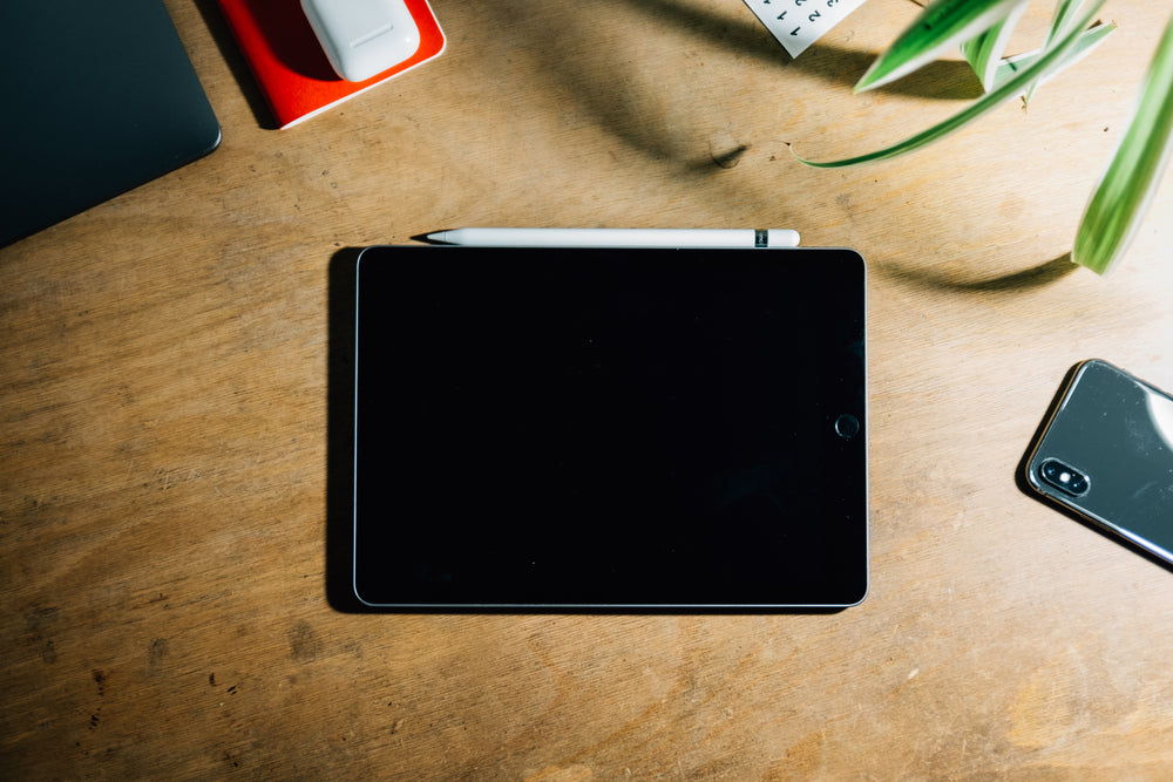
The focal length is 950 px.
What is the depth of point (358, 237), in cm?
46.9
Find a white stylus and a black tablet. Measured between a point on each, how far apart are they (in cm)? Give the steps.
White stylus: pixel (619, 236), depth ≈ 46.1 cm
Black tablet: pixel (610, 429), depth ≈ 45.3 cm
Offset in the image plane ≈ 9.4 cm
Depth offset = 46.1 - 45.3 = 0.8 cm
Straight-line distance = √(offset in the image plane² + depth offset²) = √(9.4² + 0.8²) = 9.4 cm
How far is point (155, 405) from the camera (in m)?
0.465
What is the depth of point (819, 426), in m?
0.454
